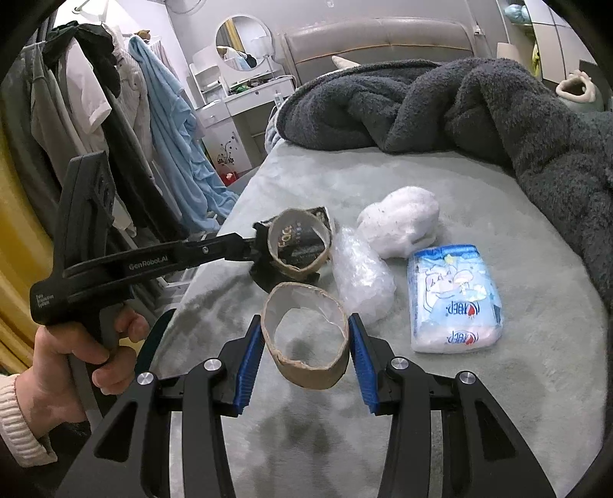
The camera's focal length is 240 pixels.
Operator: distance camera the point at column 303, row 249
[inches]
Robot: approximately 7.3 inches
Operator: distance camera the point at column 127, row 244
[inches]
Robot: approximately 29.4 inches
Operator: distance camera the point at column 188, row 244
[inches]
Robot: approximately 5.5 inches
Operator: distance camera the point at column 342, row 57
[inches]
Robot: approximately 45.1 inches
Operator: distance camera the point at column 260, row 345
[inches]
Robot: approximately 4.0 inches
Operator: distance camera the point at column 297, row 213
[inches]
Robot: approximately 7.2 inches
